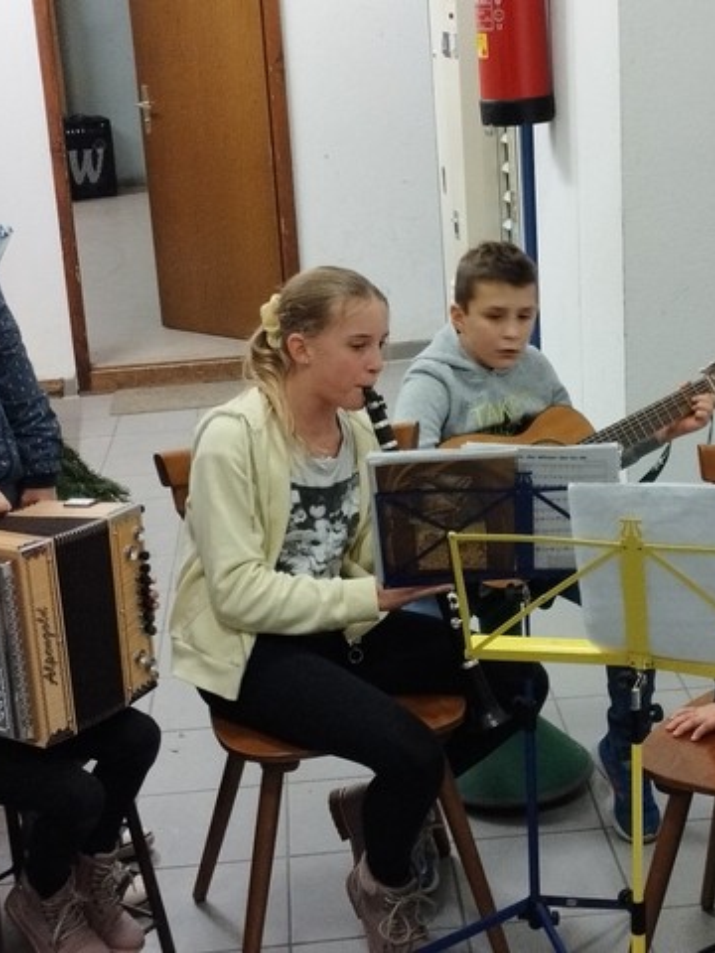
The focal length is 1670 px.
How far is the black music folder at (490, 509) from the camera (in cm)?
233.4
